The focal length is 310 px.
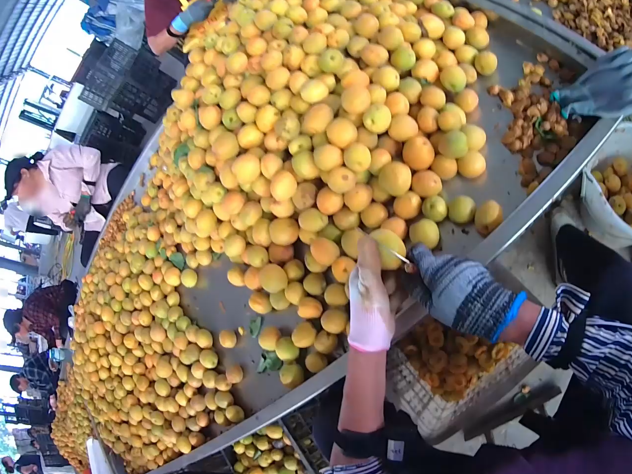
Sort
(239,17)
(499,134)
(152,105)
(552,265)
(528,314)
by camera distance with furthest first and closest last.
(152,105)
(552,265)
(239,17)
(499,134)
(528,314)

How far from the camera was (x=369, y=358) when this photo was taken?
0.33m

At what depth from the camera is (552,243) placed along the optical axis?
61.6 cm

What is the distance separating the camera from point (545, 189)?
31.5cm

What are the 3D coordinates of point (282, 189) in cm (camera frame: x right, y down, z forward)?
(-5.5, -7.8, 49.2)

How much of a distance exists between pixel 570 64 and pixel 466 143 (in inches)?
11.82

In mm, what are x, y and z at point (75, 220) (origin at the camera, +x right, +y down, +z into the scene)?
(-1248, -89, 1199)

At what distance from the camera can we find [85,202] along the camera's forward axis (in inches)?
48.79

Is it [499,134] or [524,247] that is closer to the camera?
[499,134]

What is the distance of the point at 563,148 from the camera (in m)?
0.34

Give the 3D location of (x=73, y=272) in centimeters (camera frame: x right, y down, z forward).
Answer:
(-335.3, 45.1, 315.5)

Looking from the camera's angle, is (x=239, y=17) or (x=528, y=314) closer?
(x=528, y=314)

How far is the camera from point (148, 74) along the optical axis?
6.089 ft

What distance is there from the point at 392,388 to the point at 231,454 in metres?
0.58

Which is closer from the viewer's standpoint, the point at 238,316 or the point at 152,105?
the point at 238,316

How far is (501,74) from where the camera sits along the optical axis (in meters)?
0.47

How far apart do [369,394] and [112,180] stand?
153.6cm

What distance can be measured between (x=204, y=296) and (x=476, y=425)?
2.579 feet

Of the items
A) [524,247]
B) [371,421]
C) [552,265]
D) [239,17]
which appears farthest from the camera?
[524,247]

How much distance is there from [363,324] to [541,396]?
0.65m

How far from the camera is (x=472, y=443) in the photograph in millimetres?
600

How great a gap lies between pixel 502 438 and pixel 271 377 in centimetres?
64.1

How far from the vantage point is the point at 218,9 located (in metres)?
0.94
